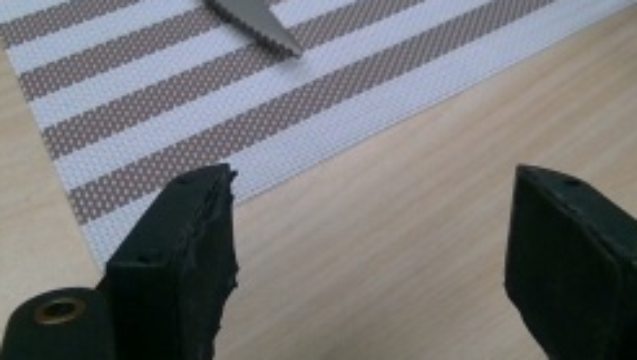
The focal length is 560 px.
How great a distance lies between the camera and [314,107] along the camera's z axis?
0.556 ft

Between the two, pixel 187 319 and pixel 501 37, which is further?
pixel 501 37

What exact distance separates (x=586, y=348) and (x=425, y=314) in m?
0.067

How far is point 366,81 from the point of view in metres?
0.176

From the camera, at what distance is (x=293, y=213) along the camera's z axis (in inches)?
6.02

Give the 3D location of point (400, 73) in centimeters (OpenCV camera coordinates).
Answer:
(2.6, -3.4, 17.8)

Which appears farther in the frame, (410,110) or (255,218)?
(410,110)

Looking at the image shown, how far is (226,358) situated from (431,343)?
5.0 cm

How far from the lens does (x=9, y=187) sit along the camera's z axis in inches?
5.95

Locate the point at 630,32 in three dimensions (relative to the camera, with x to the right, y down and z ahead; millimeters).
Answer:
(109, -52, 194)

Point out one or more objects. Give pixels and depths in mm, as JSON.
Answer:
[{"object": "white-and-brown striped woven placemat", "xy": [400, 14], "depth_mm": 191}]

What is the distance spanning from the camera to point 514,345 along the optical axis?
13.8cm

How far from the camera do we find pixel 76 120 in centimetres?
16.2

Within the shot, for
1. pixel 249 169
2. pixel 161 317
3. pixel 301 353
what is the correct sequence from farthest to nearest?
1. pixel 249 169
2. pixel 301 353
3. pixel 161 317

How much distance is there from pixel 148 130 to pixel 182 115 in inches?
0.42

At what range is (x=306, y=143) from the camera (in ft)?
0.536

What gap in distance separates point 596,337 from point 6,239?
0.137 metres

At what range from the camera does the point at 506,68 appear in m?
0.182
